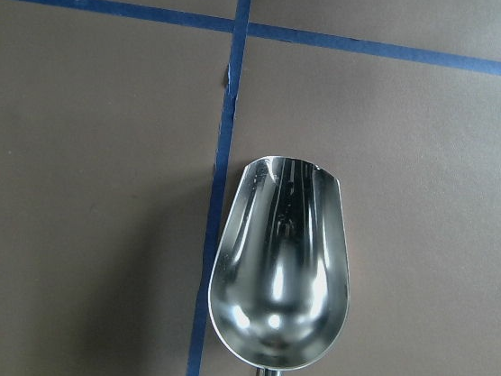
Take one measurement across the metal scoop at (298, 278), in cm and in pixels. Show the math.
Actual size ≈ 10.0 cm
Edges: (210, 278), (348, 278)
Apparent size = 348 - 210 = 138 px
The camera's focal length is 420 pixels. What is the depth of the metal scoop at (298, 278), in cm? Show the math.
Depth = focal length · actual size / apparent size = 420 · 10.0 / 138 = 30.4 cm
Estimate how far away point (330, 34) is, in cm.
31.8
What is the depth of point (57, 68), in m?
0.31
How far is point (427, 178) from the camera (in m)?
0.33
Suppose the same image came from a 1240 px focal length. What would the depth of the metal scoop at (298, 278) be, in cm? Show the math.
Depth = focal length · actual size / apparent size = 1240 · 10.0 / 138 = 89.9 cm
